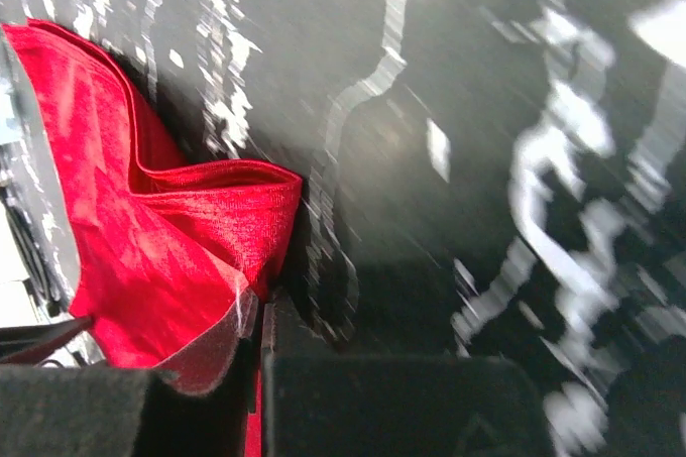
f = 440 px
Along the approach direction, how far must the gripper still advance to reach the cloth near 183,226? About 1.8 cm along the axis.
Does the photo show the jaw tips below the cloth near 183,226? Yes.
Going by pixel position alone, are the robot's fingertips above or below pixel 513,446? In the camera image, the robot's fingertips are above pixel 513,446.
